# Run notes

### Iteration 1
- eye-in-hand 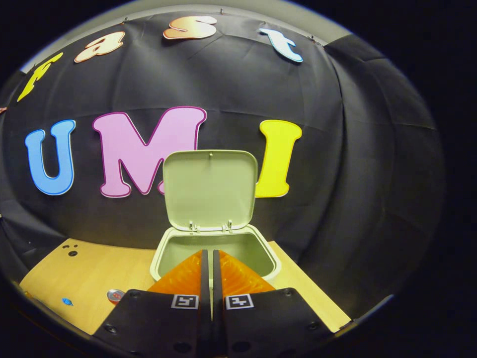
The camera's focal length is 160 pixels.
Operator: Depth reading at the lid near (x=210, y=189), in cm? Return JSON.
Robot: {"estimate_cm": 31.9}

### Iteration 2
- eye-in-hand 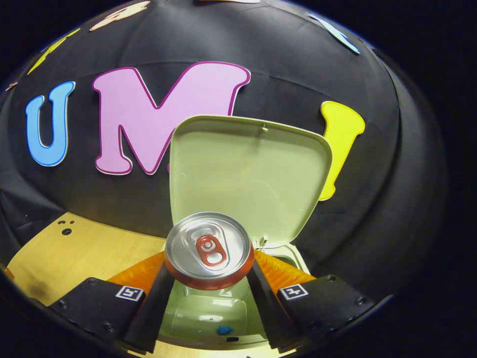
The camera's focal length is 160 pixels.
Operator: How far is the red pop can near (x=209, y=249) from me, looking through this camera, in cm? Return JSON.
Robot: {"estimate_cm": 9.0}
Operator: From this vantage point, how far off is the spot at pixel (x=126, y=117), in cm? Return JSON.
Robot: {"estimate_cm": 25.4}

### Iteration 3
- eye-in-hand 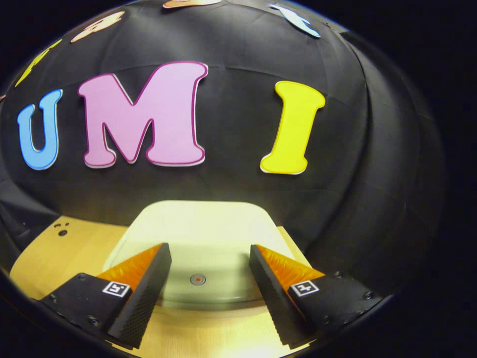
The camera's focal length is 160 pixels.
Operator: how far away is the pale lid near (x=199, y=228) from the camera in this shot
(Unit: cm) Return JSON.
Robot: {"estimate_cm": 19.7}
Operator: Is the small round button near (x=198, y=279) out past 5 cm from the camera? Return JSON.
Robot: {"estimate": true}
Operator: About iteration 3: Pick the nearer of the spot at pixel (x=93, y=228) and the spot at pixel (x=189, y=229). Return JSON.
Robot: {"estimate": "spot at pixel (x=189, y=229)"}
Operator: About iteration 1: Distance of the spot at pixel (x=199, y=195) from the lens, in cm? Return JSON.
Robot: {"estimate_cm": 31.6}
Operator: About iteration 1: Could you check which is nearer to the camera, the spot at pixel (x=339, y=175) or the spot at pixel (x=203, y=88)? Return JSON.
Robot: {"estimate": "spot at pixel (x=203, y=88)"}
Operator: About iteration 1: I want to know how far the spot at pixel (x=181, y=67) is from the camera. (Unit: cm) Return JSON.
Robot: {"estimate_cm": 34.9}
